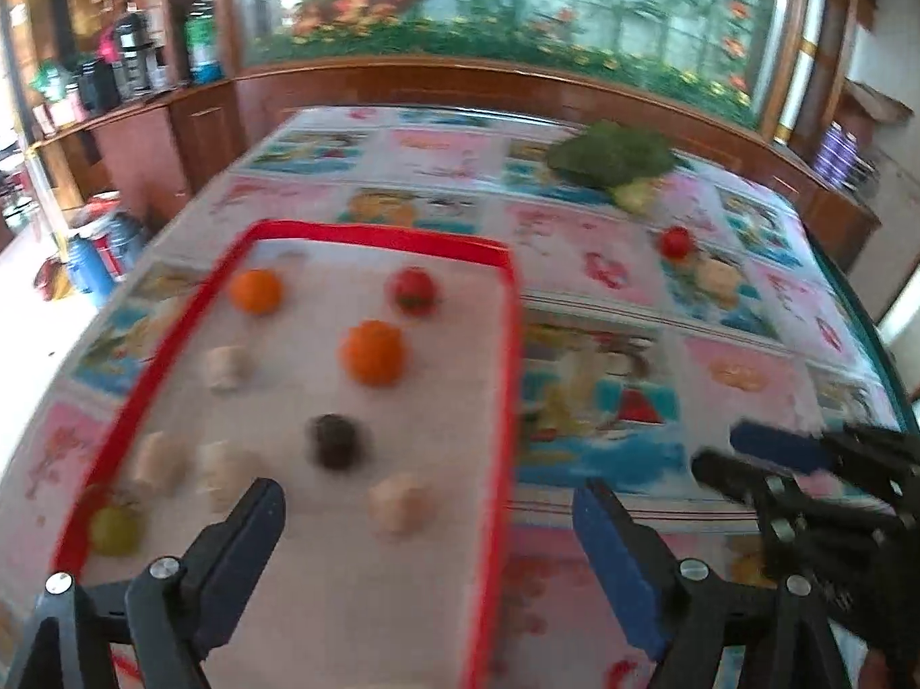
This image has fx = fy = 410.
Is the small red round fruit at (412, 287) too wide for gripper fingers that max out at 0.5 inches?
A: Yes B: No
A

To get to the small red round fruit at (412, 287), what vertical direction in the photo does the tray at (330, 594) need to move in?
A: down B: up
B

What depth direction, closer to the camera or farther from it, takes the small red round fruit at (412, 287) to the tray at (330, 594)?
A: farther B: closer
B

